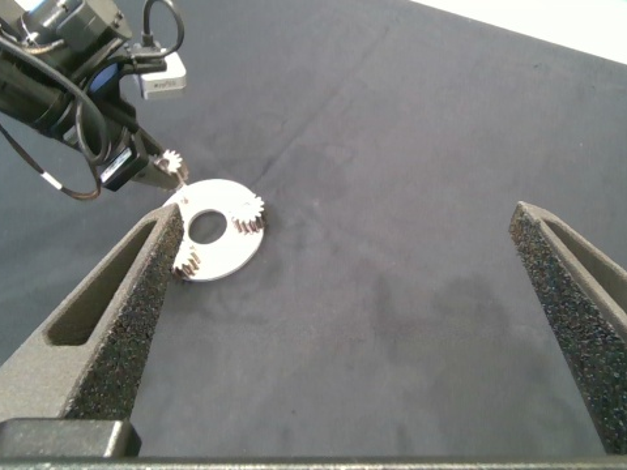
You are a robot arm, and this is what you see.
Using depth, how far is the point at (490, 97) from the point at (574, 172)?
around 0.153m
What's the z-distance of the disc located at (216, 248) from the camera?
around 0.497m
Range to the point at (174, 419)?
around 0.414m
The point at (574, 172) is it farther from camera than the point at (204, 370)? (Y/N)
Y
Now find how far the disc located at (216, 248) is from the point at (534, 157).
around 0.410m
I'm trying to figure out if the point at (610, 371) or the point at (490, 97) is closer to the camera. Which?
the point at (610, 371)
